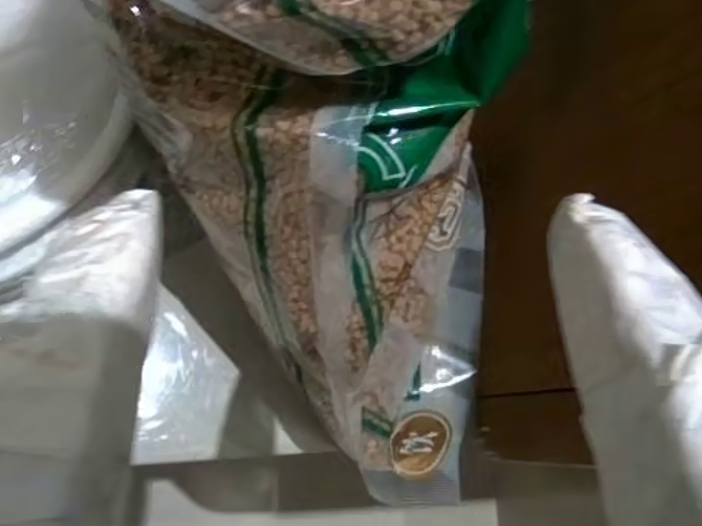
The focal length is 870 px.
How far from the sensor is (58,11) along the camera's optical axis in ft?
0.716

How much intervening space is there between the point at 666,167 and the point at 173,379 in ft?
0.464

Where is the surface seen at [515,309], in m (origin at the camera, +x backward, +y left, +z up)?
(-0.249, -0.045, -0.013)

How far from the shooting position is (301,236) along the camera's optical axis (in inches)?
6.99

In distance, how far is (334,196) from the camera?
16.8cm

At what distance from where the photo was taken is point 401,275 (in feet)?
0.657

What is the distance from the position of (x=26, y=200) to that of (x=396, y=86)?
110mm

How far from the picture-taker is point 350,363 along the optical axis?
0.674 ft

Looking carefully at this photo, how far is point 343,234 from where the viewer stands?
0.178 meters

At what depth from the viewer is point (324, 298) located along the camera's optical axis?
0.625 feet

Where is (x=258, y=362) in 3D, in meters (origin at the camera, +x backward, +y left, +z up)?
(-0.255, 0.028, -0.029)

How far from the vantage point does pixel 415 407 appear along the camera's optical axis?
9.71 inches

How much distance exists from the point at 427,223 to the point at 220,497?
0.977ft

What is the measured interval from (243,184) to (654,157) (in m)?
0.089

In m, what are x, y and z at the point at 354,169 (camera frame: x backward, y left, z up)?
(-0.161, 0.000, 0.017)

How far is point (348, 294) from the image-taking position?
7.54 inches

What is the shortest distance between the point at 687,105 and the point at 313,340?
0.093 meters
